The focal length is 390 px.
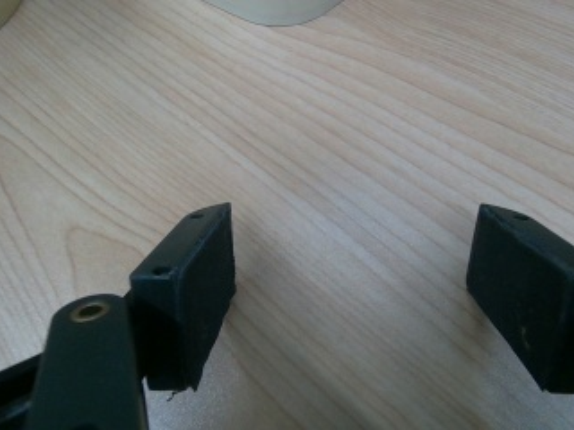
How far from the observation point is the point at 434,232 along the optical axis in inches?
4.44

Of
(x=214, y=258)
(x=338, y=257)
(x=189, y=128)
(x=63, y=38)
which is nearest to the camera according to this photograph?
(x=214, y=258)

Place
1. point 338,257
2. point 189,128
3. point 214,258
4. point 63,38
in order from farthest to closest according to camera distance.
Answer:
1. point 63,38
2. point 189,128
3. point 338,257
4. point 214,258

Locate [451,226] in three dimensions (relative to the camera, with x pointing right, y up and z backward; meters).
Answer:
(0.049, -0.003, -0.113)

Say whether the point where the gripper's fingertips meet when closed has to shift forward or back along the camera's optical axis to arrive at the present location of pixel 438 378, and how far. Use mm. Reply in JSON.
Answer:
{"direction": "back", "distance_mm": 18}

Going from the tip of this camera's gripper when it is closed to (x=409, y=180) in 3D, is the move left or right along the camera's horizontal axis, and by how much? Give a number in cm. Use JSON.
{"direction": "right", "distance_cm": 2.3}

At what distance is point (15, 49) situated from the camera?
0.574 feet

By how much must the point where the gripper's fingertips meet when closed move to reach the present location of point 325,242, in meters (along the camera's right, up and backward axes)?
(-0.005, 0.000, -0.003)

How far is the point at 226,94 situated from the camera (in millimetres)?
149

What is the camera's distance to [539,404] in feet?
0.29

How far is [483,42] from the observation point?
15.1cm

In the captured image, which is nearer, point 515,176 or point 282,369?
point 282,369

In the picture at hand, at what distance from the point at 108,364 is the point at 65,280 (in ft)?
0.24

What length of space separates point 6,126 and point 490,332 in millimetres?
178

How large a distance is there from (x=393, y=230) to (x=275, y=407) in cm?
5.8

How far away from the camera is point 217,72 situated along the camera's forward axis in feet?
0.51

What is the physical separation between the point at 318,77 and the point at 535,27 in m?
0.09

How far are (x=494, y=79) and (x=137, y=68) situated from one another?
0.14m

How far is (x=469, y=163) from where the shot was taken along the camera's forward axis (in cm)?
12.3

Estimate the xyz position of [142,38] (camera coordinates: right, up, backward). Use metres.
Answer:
(-0.062, 0.076, -0.171)

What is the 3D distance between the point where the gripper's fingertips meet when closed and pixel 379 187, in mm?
24

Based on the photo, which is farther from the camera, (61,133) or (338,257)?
(61,133)

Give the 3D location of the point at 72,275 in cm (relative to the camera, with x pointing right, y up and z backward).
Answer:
(-6.2, -1.8, -11.8)

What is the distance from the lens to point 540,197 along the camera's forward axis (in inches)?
4.51

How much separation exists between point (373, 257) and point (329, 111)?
5.8 cm

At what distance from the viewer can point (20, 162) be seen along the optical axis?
0.14m
